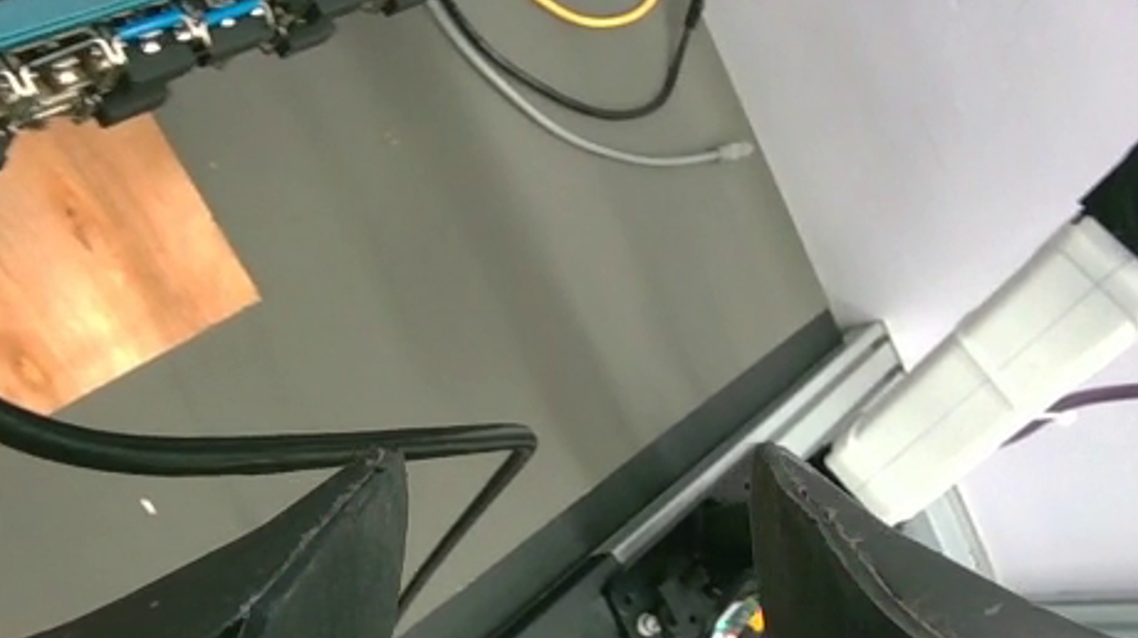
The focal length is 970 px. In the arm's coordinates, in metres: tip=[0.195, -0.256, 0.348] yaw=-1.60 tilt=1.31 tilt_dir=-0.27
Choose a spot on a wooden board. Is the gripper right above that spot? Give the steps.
Wooden board: pixel (38, 295)
Spot straight below the gripper: (47, 606)
Offset right in the picture: about -0.027 m
Offset up in the picture: about 0.125 m
Picture right, in the arm's axes = (cos(yaw), sin(yaw)) = (cos(-1.60), sin(-1.60)) = (-0.029, -1.000)
Picture up, in the arm's axes = (-sin(yaw), cos(yaw)) = (1.000, -0.029)
Move = offset right * picture right + offset up * picture up = -0.027 * (-0.029, -1.000) + 0.125 * (1.000, -0.029) = (0.126, 0.023) m
Goal = tip + move = (0.195, -0.256) + (0.126, 0.023) = (0.321, -0.233) m
Distance to move = sqrt(0.126^2 + 0.023^2) = 0.128 m
Lined up (within 0.02 m)? 0.128 >= 0.02, so no
